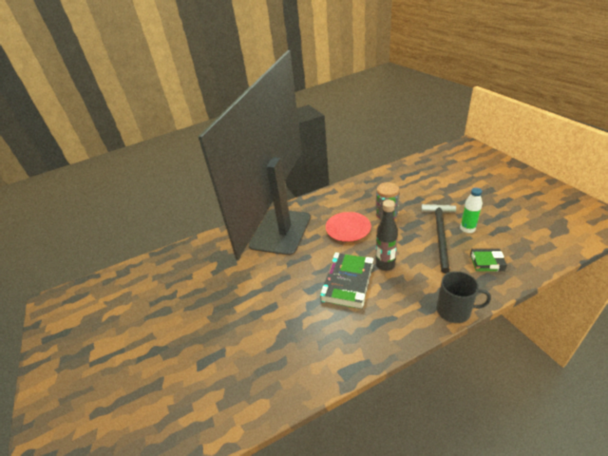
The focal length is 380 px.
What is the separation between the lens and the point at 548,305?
163.1 cm

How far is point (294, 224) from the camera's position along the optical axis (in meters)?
1.321

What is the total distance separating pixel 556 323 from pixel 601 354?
1.052 feet

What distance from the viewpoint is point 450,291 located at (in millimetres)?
1011

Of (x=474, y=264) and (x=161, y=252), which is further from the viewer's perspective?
(x=161, y=252)

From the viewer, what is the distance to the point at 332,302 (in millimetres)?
1055

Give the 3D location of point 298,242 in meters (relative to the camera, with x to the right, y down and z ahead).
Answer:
(-0.017, 0.049, 1.248)

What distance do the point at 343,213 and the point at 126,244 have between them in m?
1.937

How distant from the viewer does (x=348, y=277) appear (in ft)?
3.562

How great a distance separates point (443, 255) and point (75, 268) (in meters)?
2.413

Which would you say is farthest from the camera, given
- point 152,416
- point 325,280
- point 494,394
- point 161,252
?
point 494,394

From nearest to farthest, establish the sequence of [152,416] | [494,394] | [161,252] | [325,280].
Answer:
[152,416]
[325,280]
[161,252]
[494,394]

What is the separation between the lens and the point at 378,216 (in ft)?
4.279

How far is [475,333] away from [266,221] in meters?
1.232

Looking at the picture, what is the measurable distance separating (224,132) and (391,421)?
137.7 cm

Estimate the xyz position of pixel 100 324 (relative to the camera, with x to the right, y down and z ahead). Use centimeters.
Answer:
(-58.7, 27.8, 108.1)

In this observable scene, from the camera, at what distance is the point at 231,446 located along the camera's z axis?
0.794 metres

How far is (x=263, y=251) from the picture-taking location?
4.072 ft

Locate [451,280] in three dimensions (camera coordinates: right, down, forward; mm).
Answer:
(387, 138, 984)

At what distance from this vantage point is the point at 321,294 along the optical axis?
3.445 feet

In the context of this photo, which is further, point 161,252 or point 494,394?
point 494,394

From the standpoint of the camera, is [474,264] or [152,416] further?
[474,264]

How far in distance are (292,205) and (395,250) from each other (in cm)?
48.3
